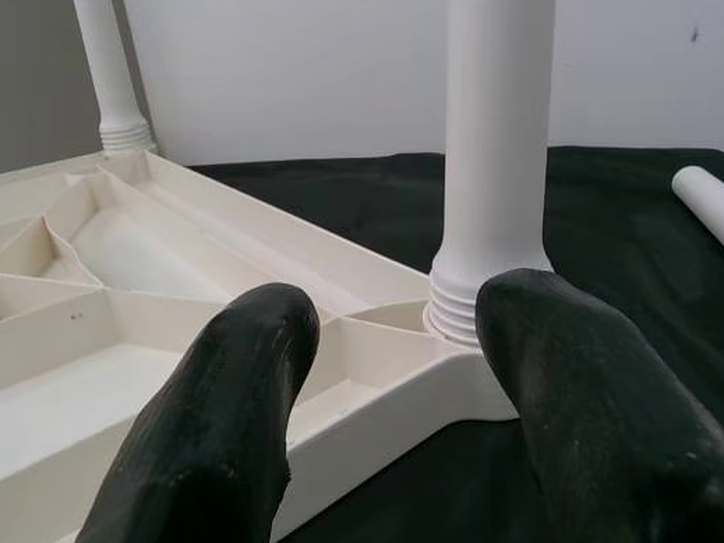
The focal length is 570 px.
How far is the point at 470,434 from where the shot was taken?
0.648 feet

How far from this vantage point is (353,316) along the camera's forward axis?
9.06 inches

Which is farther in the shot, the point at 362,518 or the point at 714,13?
the point at 714,13

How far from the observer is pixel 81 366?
10.10 inches

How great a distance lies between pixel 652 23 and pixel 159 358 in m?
0.419

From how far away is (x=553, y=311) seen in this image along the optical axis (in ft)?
0.256

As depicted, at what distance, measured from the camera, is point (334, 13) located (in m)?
0.477

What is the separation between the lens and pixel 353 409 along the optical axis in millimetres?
174

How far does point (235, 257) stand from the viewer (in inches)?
11.54

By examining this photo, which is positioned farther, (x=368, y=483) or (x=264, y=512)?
(x=368, y=483)

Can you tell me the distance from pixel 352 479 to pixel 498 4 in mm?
153

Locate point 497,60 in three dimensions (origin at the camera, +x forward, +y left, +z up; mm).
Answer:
(171, -42, 65)

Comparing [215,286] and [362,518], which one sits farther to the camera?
[215,286]

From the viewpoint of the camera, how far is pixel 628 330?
71mm

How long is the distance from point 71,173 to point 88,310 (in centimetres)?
23.7

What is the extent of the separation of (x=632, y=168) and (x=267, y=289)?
396mm

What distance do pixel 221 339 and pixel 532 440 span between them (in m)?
0.045

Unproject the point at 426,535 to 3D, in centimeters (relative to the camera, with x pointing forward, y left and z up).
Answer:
(16.7, -1.8, -7.6)

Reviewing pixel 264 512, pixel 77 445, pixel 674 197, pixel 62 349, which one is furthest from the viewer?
pixel 674 197

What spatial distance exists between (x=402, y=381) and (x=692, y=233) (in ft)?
0.806

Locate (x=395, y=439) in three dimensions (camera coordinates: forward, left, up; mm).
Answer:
(187, -11, -55)

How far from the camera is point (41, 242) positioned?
34.2 centimetres

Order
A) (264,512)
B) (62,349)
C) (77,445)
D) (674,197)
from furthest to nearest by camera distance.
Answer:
(674,197) > (62,349) > (77,445) > (264,512)
